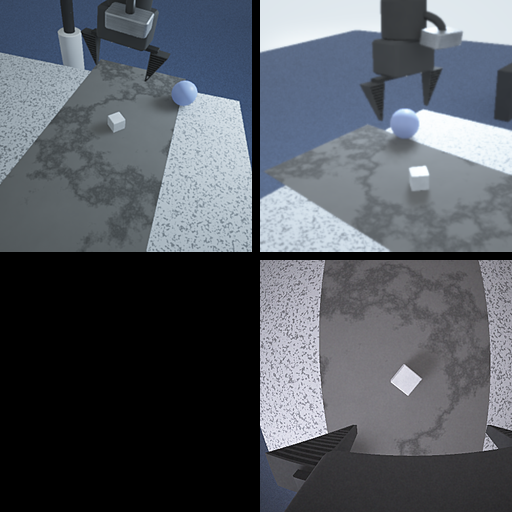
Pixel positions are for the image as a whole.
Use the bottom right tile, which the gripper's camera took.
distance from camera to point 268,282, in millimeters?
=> Roughly 238 millimeters.
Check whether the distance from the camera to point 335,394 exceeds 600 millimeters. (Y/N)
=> N
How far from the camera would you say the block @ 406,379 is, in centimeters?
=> It's roughly 22.9 centimeters from the lens.
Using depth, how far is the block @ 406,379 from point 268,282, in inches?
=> About 14.0 inches, straight-line.
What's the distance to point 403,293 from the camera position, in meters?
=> 0.239 meters from the camera.
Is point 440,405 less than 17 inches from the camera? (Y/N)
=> Y
